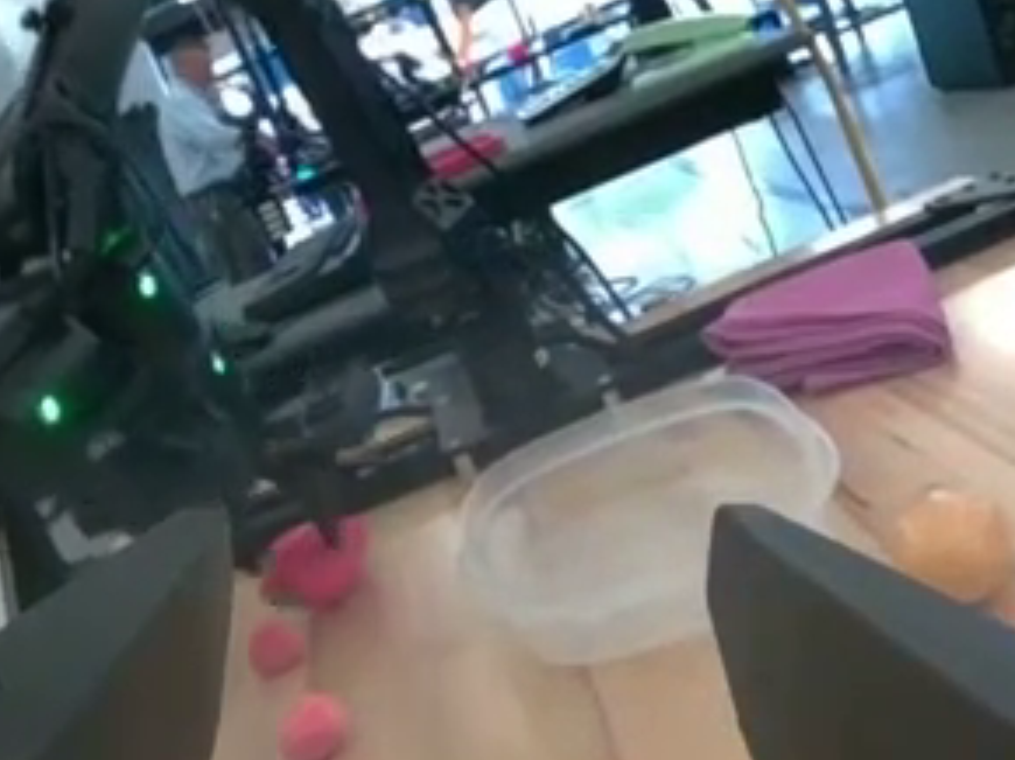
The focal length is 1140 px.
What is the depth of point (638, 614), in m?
0.50
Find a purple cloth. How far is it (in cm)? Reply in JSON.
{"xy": [845, 323], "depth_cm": 64.9}
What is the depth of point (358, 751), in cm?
50.5
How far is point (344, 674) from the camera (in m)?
0.58
